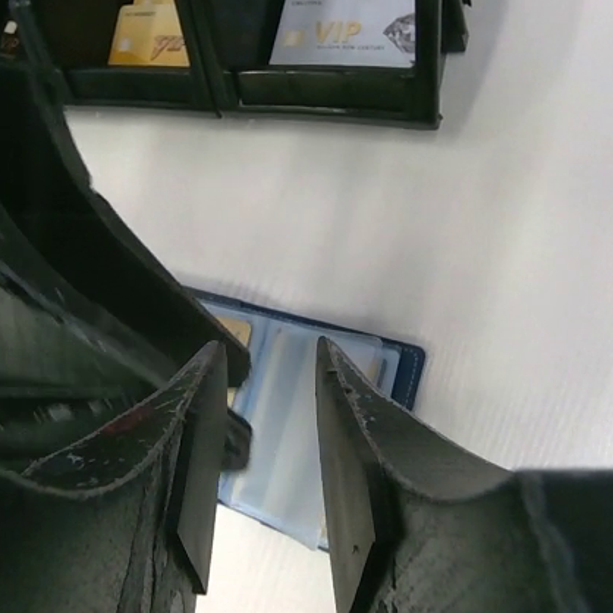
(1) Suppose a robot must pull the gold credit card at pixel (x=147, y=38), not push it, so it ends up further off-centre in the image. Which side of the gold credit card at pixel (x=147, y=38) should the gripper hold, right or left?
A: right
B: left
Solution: B: left
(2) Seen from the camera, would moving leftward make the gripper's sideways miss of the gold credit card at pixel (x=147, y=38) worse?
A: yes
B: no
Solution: B: no
